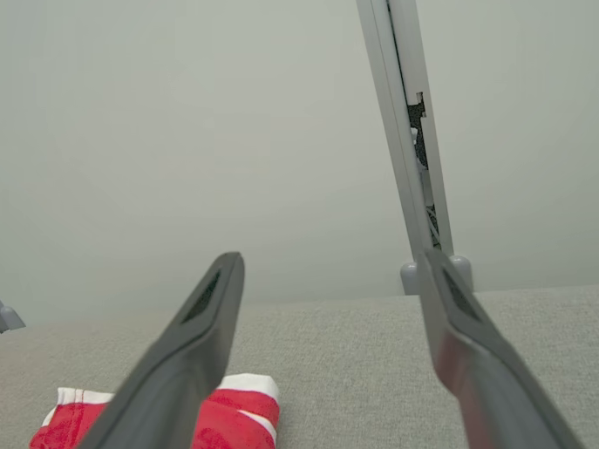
| depth at the point at 134,302 | 35.8 in. |
| estimated depth of the point at 540,413 | 2.5 in. |
| additional distance the garment seen at 221,435 beyond the point at 152,445 | 7.2 in. |
| the point at 213,237 z distance from camera | 30.3 in. |
| real distance the garment seen at 221,435 to the point at 134,302 | 28.6 in. |
| z offset the point at 21,173 from the point at 370,141 | 8.8 in. |
| camera depth of the point at 130,79 | 26.6 in. |
